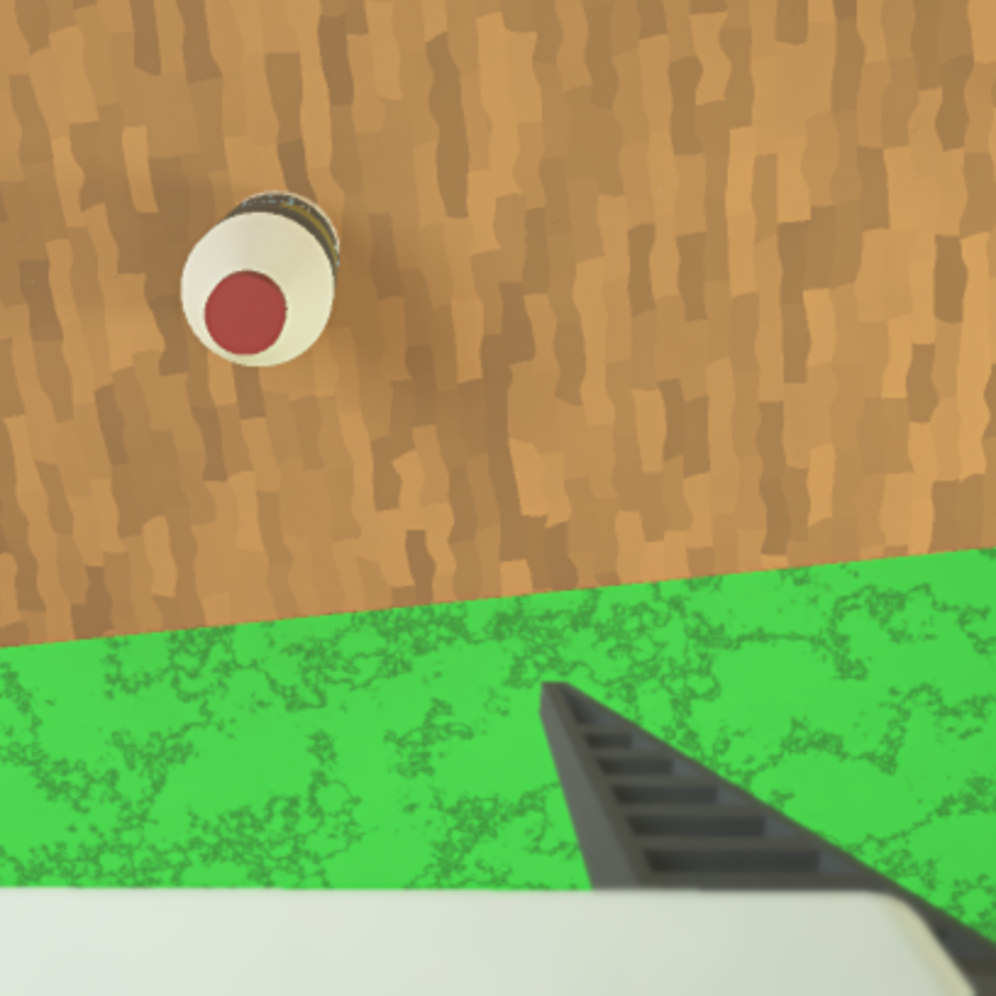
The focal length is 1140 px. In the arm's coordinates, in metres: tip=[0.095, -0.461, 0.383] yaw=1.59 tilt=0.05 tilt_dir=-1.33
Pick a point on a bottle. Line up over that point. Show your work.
Bottle: at (262, 279)
Where the gripper would land: (336, 219)
Error right in the image ≈ -0.022 m
Error up in the image ≈ -0.005 m
Image right, in the arm's axes = (cos(yaw), sin(yaw)) = (cos(1.59), sin(1.59)) = (-0.019, 1.000)
Image up, in the arm's axes = (-sin(yaw), cos(yaw)) = (-1.000, -0.019)
Move = error right × image right + error up × image up = -0.022 × (-0.019, 1.000) + (-0.005) × (-1.000, -0.019) = (0.005, -0.022) m
Target = tip + move = (0.095, -0.461) + (0.005, -0.022) = (0.100, -0.483) m
Distance to move = √(0.005² + (-0.022)²) = 0.023 m
Lined up already (within 0.02 m)? 0.023 ≥ 0.02, so no
